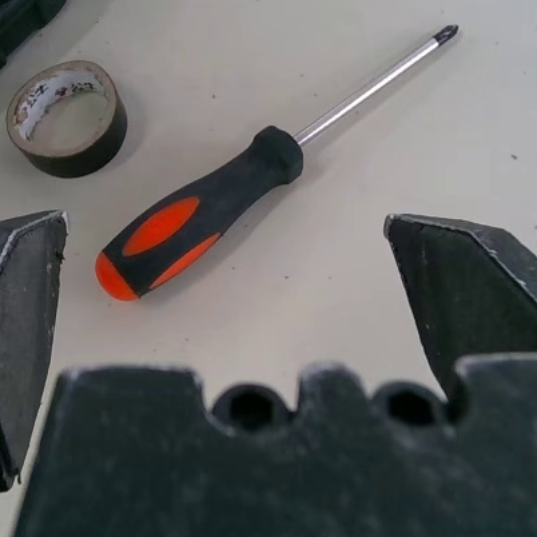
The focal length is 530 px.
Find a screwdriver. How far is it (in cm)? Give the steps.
Location: (171, 235)
Edges: (260, 131), (296, 178)
Span in pixels = √((296 − 260)² + (178 − 131)²) = 59 px
Real span ≈ 2.3 cm
Depth = focal length × real span ÷ span in pixels = 530 × 2.3 ÷ 59 = 20.7 cm
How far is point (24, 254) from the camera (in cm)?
7.8
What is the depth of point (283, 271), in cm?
20.7
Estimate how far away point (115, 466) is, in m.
0.04
